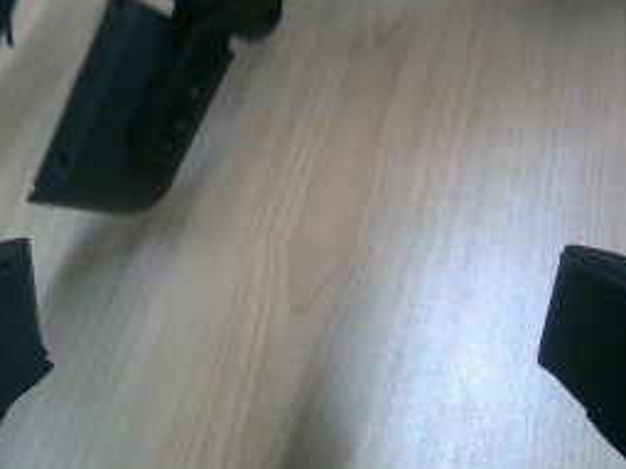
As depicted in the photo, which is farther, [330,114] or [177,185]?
[330,114]

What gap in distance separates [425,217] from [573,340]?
0.116m

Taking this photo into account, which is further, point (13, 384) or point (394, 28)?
point (394, 28)

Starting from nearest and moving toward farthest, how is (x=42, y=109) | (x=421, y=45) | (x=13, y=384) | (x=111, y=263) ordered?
(x=13, y=384) < (x=111, y=263) < (x=42, y=109) < (x=421, y=45)

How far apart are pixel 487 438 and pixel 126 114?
0.145m

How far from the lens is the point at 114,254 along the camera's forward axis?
0.603 ft

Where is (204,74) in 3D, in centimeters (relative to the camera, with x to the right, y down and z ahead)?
(-1.9, -2.8, 9.3)

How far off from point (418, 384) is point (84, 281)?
0.386 feet

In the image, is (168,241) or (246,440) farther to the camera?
(168,241)

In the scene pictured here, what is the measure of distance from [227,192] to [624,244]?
0.472ft

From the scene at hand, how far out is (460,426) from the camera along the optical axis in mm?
171

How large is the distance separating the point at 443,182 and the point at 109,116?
0.148m

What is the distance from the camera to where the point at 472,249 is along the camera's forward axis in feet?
0.652

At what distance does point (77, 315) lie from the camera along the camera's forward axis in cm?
17.3

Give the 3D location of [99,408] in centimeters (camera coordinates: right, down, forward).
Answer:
(-6.8, 5.6, 16.1)

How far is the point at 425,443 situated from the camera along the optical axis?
6.62 inches

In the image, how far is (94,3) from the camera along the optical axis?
0.773ft

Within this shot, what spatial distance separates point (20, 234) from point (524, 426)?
18.2cm

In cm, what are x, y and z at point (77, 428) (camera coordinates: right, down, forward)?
(-7.4, 6.1, 15.8)

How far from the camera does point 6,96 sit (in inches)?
8.23

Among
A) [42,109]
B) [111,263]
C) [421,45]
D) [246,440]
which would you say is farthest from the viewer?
[421,45]

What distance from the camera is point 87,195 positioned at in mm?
91

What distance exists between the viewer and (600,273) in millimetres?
84
